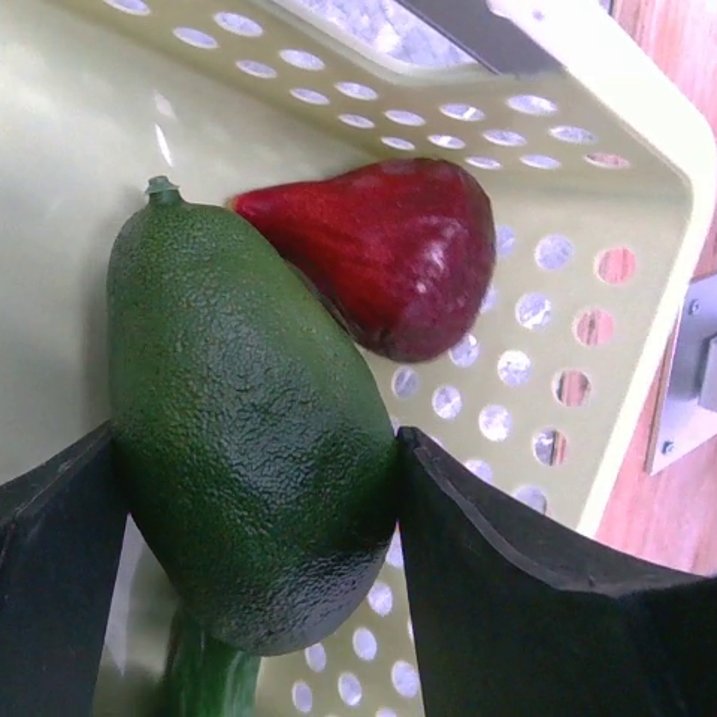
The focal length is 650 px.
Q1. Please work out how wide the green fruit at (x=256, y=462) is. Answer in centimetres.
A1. about 5.3 cm

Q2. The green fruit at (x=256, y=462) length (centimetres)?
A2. about 9.4 cm

